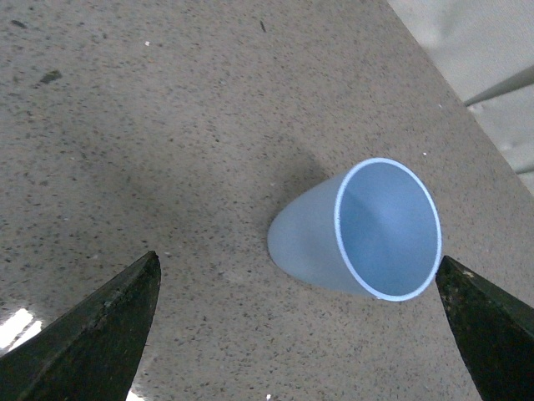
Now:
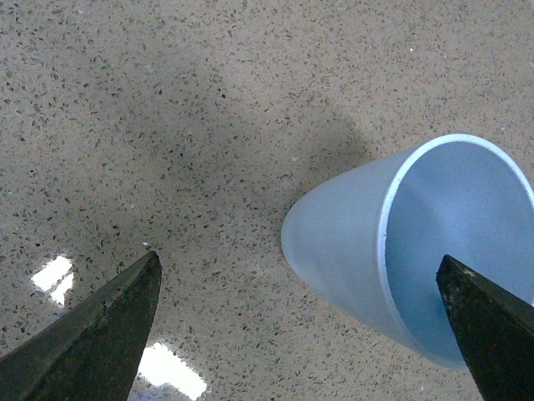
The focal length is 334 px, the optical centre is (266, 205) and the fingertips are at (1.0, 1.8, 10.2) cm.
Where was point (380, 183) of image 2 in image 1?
[330, 195]
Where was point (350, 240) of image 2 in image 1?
[320, 233]
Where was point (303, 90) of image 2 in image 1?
[274, 133]
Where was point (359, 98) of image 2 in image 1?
[316, 136]
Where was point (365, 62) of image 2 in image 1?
[318, 110]
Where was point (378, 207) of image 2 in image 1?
[332, 213]
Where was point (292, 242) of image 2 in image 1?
[278, 244]
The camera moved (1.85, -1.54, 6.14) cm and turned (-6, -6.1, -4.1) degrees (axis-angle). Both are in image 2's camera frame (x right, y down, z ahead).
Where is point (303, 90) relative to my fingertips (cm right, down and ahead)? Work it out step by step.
In image 1: (274, 133)
Lens distortion: small
Corrected for the turn = (274, 133) rotated by (6, 6.1, 4.1) degrees = (317, 97)
Disparity in x = 317 - 303 = 14 px
Pixels from centre = 317 - 266 = 51 px
Depth = (focal length × move right - pixels from centre × move ahead) / disparity = (334 × 1.85 - 51 × 6.14) / 14 = (617.9 - 313.14) / 14 = 304.76 / 14 = 21.8 cm
Right of the camera = (x - centre x) × depth / focal length = (303 - 266) × 21.8 / 334 = 2.4 cm
Down from the camera = (y - centre y) × depth / focal length = (90 - 205) × 21.8 / 334 = -7.5 cm
From the fingertips = (right, down, depth) - fingertips = (2.4, -7.5, 21.8) - (1.0, 1.8, 10.2) = (1.4, -9.3, 11.6) cm
Between the fingers? no
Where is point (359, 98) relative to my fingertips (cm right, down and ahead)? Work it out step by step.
In image 1: (316, 136)
Lens distortion: small
Corrected for the turn = (316, 136) rotated by (6, 6.1, 4.1) degrees = (361, 102)
Disparity in y = 102 - 98 = 4 px, too small to triangulate
Depth ≈ 22.6 cm
Right of the camera = (x - centre x) × depth / focal length = (359 - 266) × 22.6 / 334 = 6.3 cm
Down from the camera = (y - centre y) × depth / focal length = (98 - 205) × 22.6 / 334 = -7.2 cm
From the fingertips = (right, down, depth) - fingertips = (6.3, -7.2, 22.6) - (1.0, 1.8, 10.2) = (5.3, -9.0, 12.4) cm
Between the fingers? no
